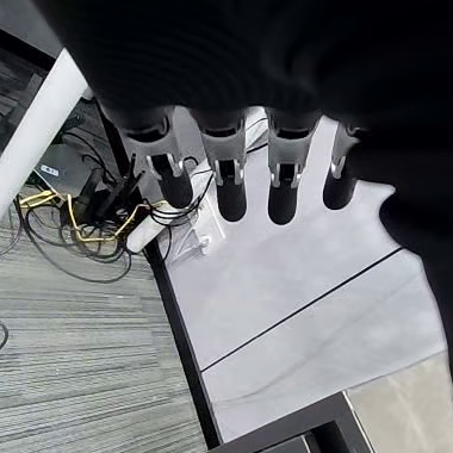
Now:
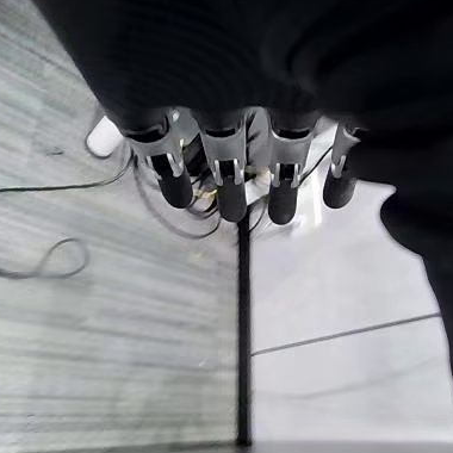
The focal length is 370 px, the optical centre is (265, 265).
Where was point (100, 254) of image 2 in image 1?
[17, 325]
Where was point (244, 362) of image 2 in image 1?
[196, 382]
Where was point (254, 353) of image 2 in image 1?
[202, 370]
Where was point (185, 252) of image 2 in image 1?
[105, 297]
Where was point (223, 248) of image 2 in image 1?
[142, 283]
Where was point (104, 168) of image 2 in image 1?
out of view
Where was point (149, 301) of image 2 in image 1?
[83, 355]
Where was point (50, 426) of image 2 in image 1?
out of view
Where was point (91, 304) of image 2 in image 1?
[23, 377]
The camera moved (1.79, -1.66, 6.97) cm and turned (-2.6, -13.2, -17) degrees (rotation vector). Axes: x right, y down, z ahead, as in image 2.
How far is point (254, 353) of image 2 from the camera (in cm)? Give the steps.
Match in image 1: (202, 370)
Lens distortion: small
Corrected for the turn = (202, 370) rotated by (2.6, 13.2, 17) degrees = (262, 340)
Shift in y = 340 − 353 = -13 px
Pixels from centre = 340 − 265 = 75 px
Depth = (focal length × move down − pixels from centre × move ahead) / shift = (370 × (-1.66) − 75 × 6.97) / (-13) = (-614.2 − 522.75) / (-13) = -1136.95 / (-13) = 87.5 cm
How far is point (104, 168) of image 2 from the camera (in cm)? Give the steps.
Match in image 1: out of view, so can't triangulate
Estimated depth ≈ 78.4 cm
